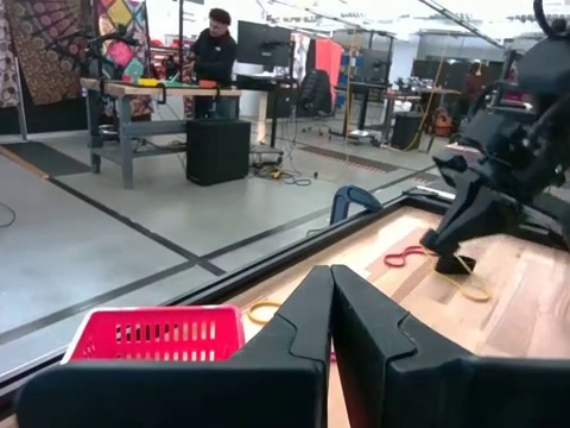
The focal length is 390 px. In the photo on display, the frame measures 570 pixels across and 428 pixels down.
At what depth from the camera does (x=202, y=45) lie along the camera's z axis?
3.372 m

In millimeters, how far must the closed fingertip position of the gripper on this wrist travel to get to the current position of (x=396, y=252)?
484

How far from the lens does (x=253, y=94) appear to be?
478.2 cm

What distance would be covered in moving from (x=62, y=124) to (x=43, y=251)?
2.987 metres

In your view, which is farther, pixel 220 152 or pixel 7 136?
pixel 7 136

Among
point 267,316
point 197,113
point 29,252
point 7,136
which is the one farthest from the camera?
point 7,136

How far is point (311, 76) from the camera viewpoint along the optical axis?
15.311 ft

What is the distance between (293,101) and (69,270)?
334.4cm

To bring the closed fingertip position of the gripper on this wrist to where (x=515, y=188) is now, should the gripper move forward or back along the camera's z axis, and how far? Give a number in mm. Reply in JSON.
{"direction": "forward", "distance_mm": 255}

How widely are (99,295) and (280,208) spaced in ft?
5.583

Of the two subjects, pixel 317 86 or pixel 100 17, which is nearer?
pixel 100 17

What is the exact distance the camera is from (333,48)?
4817 mm

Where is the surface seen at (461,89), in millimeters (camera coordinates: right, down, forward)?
(2271, -1596, 4867)

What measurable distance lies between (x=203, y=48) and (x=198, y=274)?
2.146 m

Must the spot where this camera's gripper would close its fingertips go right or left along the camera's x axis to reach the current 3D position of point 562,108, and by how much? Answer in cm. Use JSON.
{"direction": "right", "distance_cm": 23.9}

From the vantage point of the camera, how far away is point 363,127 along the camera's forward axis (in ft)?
17.940

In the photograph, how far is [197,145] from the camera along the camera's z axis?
352.6 centimetres

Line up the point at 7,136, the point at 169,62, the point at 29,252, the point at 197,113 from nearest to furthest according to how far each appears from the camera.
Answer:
the point at 29,252 → the point at 169,62 → the point at 197,113 → the point at 7,136

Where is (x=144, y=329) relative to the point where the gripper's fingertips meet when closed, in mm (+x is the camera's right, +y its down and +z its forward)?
(-119, 67, 182)

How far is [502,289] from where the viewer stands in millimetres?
488

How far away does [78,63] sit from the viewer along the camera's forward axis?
4.402 meters

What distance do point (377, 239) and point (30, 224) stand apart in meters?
2.692

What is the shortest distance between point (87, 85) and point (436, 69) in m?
4.064

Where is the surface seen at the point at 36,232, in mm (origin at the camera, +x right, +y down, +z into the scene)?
(-1579, 118, 2481)

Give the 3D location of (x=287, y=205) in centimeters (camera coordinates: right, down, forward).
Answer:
(2.9, -7.7, 340.8)

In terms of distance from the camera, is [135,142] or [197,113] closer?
[197,113]

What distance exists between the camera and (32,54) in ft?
13.415
